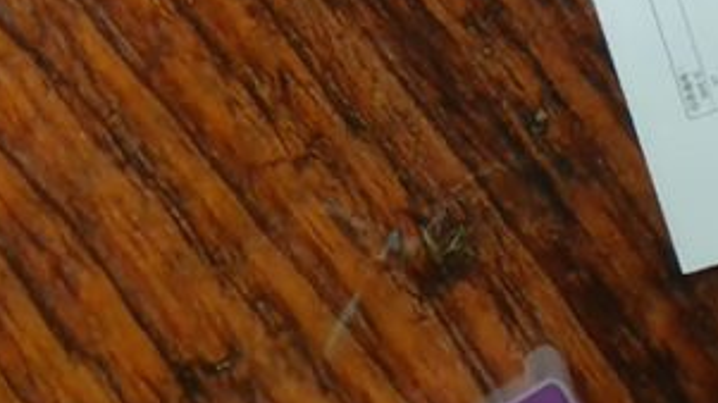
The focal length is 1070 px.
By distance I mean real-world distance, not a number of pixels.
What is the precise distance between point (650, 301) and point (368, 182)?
87 millimetres

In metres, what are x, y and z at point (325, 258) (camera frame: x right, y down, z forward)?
(-0.009, 0.016, 0.314)

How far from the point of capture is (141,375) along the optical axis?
0.33m

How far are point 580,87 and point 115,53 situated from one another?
0.439 ft

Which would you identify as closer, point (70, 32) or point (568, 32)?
point (568, 32)

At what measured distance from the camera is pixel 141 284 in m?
0.32

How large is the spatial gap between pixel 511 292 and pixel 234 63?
103 mm

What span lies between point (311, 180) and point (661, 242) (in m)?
0.10

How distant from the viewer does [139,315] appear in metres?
0.32

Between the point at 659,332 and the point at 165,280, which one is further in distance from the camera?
the point at 165,280

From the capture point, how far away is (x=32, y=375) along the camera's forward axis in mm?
329

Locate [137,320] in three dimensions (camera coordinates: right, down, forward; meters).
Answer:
(-0.064, 0.034, 0.324)

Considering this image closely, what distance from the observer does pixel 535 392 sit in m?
0.26

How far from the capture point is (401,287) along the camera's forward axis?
1.021 ft

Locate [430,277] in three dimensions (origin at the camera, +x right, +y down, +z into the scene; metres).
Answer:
(0.021, 0.022, 0.310)

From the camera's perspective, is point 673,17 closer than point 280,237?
Yes

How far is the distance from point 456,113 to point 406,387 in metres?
0.08

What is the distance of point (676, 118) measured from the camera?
294mm

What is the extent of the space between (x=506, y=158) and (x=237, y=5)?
89mm

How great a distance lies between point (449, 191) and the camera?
1.007ft

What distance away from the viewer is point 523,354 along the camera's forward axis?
0.31 metres
